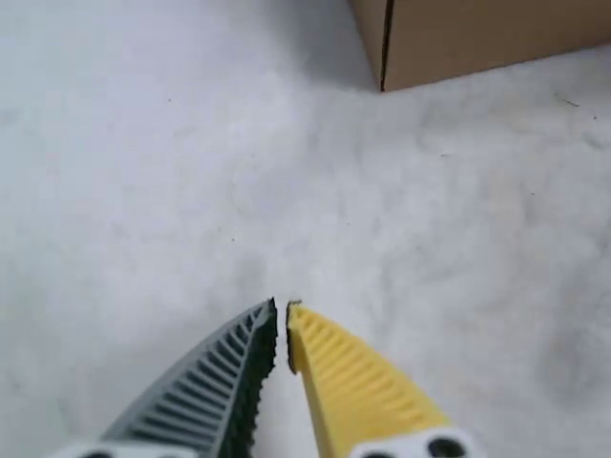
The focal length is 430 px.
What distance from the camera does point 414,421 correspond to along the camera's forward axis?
8.1 centimetres

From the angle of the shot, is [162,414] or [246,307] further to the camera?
[246,307]

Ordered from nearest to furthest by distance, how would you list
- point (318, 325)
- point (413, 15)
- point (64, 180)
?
point (318, 325), point (413, 15), point (64, 180)

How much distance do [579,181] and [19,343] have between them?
223mm

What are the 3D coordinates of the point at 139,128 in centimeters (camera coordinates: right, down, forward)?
(-7.6, -4.6, 19.6)

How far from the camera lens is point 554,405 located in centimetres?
13.9

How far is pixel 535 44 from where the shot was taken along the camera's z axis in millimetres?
186

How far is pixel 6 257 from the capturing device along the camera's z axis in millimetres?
175

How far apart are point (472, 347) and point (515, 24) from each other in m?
0.126

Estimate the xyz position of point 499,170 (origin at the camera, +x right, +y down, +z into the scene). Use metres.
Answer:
(0.078, -0.024, 0.176)

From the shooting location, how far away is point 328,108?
0.636 feet

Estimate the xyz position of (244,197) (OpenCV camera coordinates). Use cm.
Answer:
(-2.6, -1.4, 17.9)

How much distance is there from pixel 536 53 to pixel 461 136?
0.176ft

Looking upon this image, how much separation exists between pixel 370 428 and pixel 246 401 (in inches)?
1.07

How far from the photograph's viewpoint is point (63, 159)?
0.631ft

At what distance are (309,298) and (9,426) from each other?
11.3 centimetres

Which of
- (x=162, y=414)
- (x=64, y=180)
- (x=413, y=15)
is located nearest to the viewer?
(x=162, y=414)

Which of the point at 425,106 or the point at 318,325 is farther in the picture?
the point at 425,106

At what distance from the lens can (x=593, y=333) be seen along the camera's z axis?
0.147 meters

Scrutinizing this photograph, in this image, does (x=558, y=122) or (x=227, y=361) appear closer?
(x=227, y=361)

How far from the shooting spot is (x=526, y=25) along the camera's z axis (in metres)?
0.173

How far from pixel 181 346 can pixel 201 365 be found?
0.062 m

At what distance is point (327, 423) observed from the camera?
0.270ft
